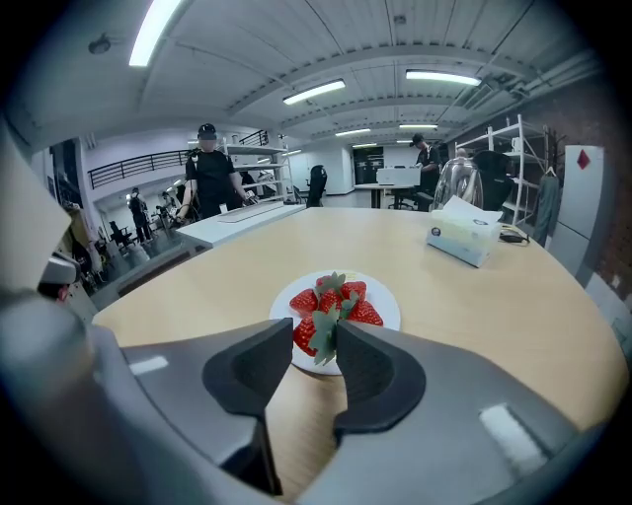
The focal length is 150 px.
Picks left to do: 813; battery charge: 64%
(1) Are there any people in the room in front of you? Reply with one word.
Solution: Yes
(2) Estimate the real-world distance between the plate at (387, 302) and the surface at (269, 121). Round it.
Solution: About 500 cm, straight-line.
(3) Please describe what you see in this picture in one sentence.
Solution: A gripper is positioned at a plate of strawberries on a light wooden table, with a tissue box further back and several people in a large workshop-like room behind it.
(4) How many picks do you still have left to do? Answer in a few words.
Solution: 813 picks
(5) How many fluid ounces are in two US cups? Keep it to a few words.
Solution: 16 fluid ounces
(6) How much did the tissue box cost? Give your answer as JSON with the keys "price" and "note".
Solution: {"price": null, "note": "The price can't be told from the photo."}
